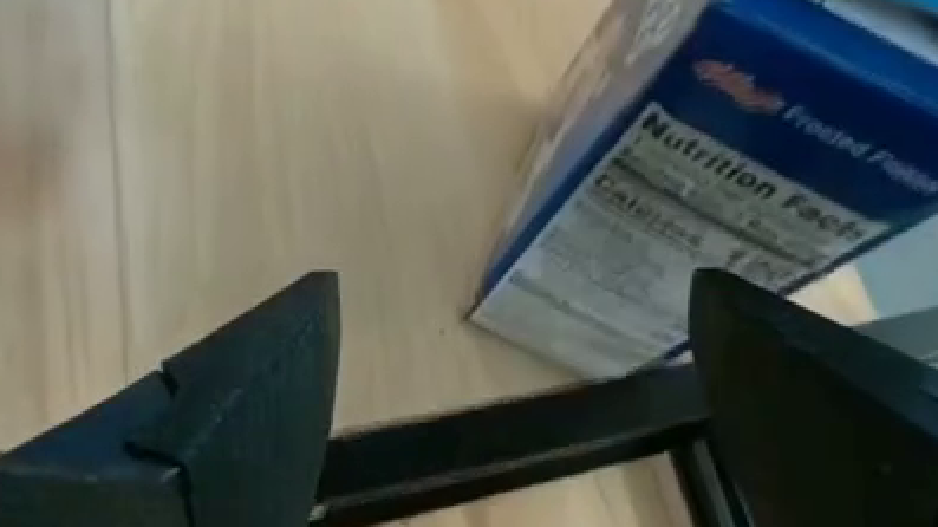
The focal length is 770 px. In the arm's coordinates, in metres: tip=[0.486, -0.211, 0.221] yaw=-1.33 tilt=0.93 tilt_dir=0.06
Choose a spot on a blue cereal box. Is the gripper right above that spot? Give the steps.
Blue cereal box: pixel (802, 93)
Where the gripper would land: (418, 422)
Error right in the image ≈ 0.020 m
Error up in the image ≈ 0.011 m
Image right, in the arm's axes = (cos(yaw), sin(yaw)) = (cos(-1.33), sin(-1.33)) = (0.238, -0.971)
Image up, in the arm's axes = (-sin(yaw), cos(yaw)) = (0.971, 0.238)
Move = error right × image right + error up × image up = 0.020 × (0.238, -0.971) + 0.011 × (0.971, 0.238) = (0.015, -0.017) m
Target = tip + move = (0.486, -0.211) + (0.015, -0.017) = (0.501, -0.228) m
Length of the move = √(0.015² + (-0.017)²) = 0.023 m
Lined up (within 0.02 m)? 0.023 ≥ 0.02, so no
